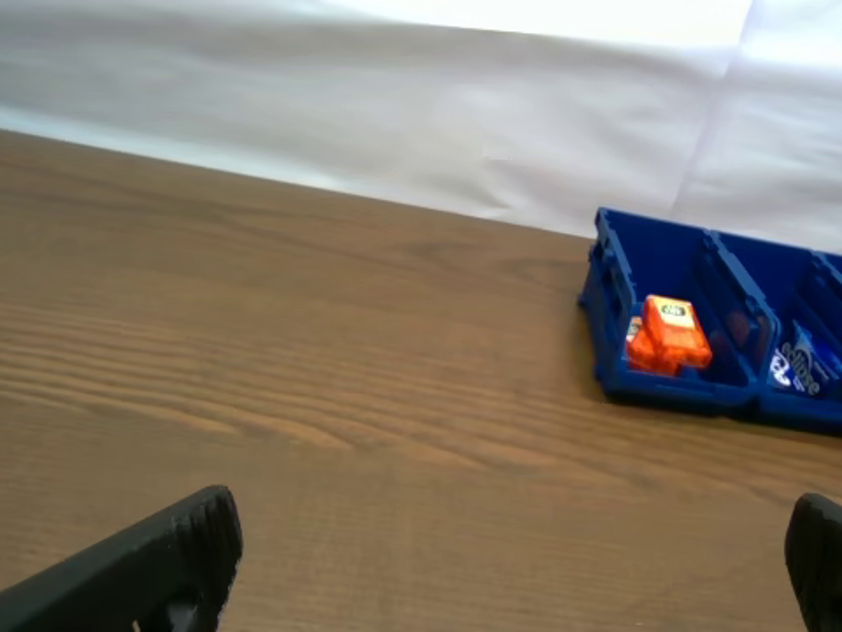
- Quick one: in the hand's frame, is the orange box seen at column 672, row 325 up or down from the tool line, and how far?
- 4.6 inches down
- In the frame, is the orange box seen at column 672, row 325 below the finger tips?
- no
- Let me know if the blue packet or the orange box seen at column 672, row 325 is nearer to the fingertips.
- the orange box
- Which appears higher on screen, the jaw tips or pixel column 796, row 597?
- the jaw tips
